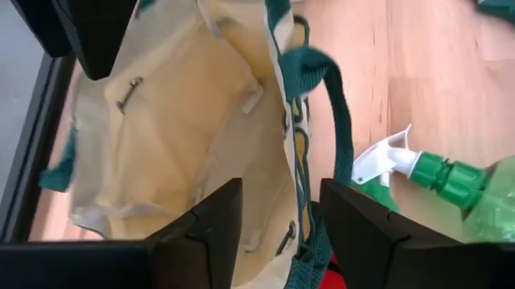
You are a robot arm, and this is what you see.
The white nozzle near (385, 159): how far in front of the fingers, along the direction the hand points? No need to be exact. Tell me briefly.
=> Approx. 5 inches.
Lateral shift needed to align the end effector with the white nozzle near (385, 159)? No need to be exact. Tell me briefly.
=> Should be 4 inches to the right.
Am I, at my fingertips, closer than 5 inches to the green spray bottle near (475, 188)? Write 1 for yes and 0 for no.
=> 0
